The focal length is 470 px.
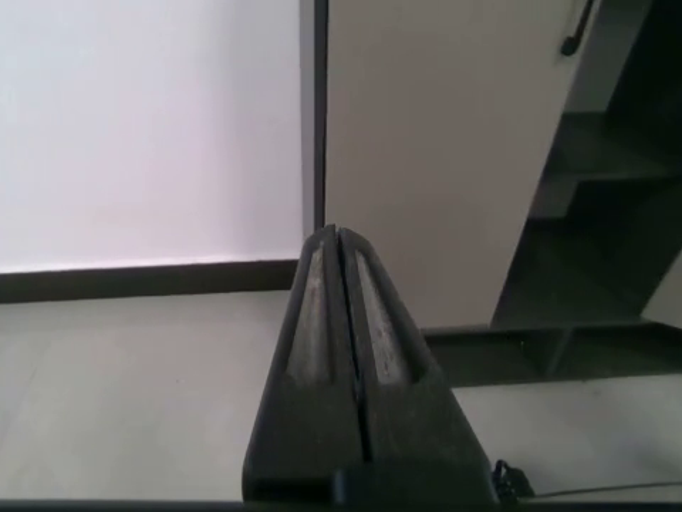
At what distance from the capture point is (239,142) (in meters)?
0.537

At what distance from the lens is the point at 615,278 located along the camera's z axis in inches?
21.64

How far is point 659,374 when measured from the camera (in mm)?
587

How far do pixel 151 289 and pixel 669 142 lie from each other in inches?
24.77

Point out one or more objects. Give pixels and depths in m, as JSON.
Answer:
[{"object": "floor", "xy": [60, 398], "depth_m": 0.511}]

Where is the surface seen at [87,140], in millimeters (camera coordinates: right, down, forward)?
(-288, -132, 505)

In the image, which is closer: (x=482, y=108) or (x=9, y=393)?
(x=482, y=108)

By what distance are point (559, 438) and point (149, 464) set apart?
434mm

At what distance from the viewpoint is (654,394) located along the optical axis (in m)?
0.564

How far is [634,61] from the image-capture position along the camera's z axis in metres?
0.533

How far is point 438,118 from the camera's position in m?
0.348

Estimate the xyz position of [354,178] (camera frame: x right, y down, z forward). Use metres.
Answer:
(0.010, -0.060, 0.366)

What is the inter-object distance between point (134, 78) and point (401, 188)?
1.020ft

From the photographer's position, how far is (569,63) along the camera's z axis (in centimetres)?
33.8

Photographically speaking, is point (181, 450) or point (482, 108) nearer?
point (482, 108)

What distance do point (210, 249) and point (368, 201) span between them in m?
0.318

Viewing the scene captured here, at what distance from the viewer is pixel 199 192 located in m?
0.570
